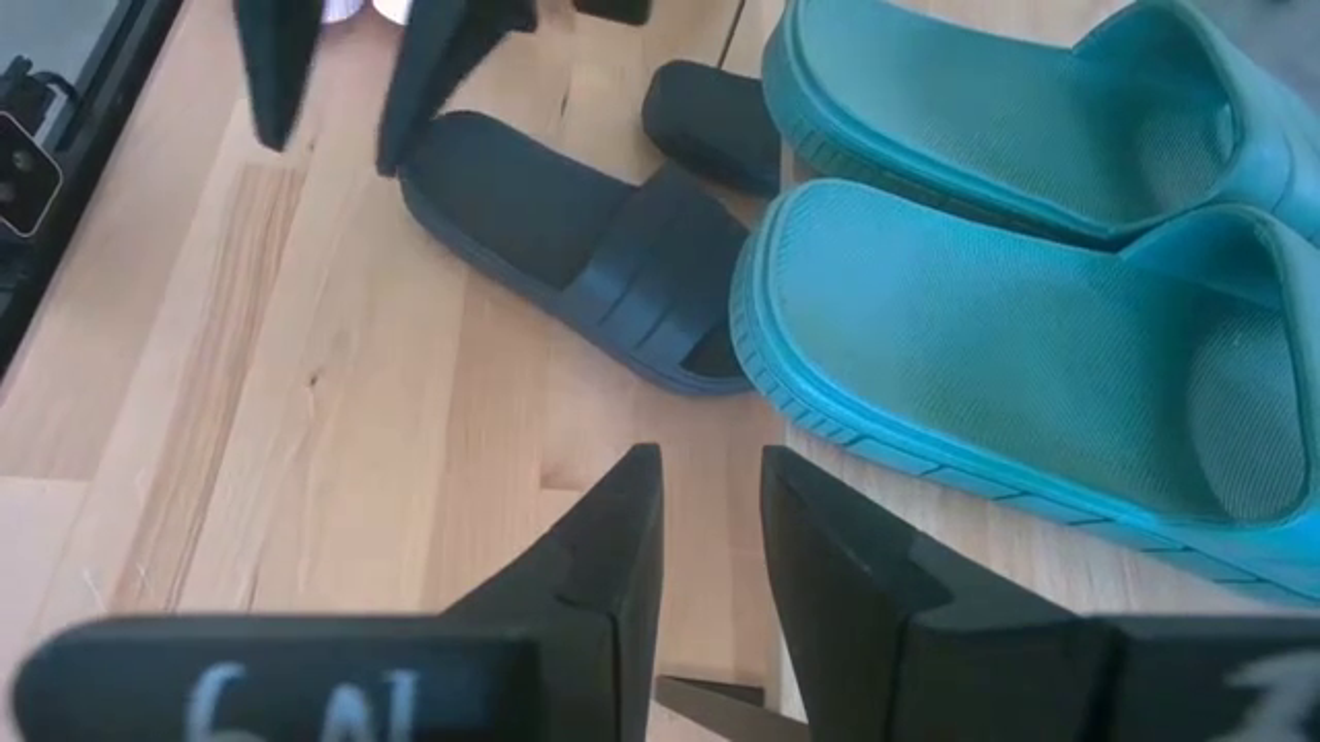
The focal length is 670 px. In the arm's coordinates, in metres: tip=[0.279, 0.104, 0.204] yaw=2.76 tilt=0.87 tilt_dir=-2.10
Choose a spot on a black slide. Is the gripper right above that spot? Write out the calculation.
Black slide: at (648, 287)
Going straight down, the gripper lands at: (595, 640)
Gap right in the image ≈ 0.012 m
Gap up in the image ≈ 0.152 m
Image right, in the arm's axes = (cos(yaw), sin(yaw)) = (cos(2.76), sin(2.76)) = (-0.928, 0.372)
Image up, in the arm's axes = (-sin(yaw), cos(yaw)) = (-0.372, -0.928)
Move = gap right × image right + gap up × image up = 0.012 × (-0.928, 0.372) + 0.152 × (-0.372, -0.928) = (-0.068, -0.137) m
New position = tip + move = (0.279, 0.104) + (-0.068, -0.137) = (0.211, -0.033) m
Distance to move = √((-0.068)² + (-0.137)²) = 0.153 m
Lined up (within 0.02 m)? 0.153 ≥ 0.02, so no
